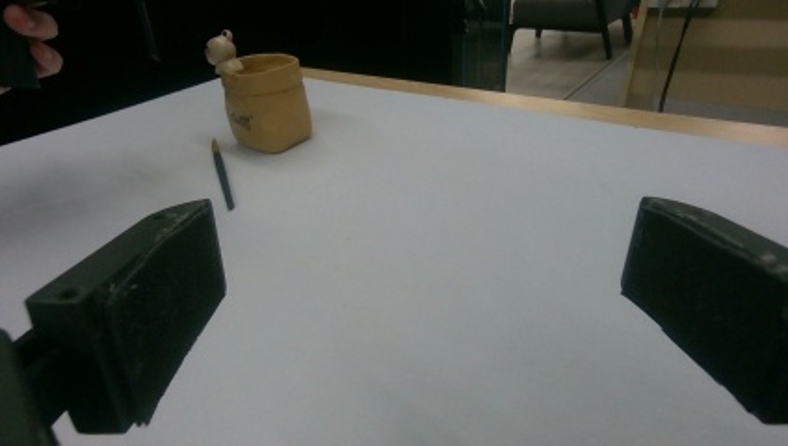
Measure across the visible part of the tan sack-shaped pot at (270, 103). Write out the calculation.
True span ≈ 7.5 cm
Edge pixels: (225, 100), (301, 75)
Span in pixels = √((301 − 225)² + (100 − 75)²) = 80 px
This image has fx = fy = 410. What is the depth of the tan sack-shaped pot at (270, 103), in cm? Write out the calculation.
Depth = focal length × true span / span in pixels = 410 × 7.5 / 80 = 38.4 cm
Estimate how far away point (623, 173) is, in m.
0.30
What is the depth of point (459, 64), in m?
1.63
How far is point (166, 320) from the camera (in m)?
0.07
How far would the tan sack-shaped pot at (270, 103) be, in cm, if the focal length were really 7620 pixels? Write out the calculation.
Depth = focal length × true span / span in pixels = 7620 × 7.5 / 80 = 714.4 cm
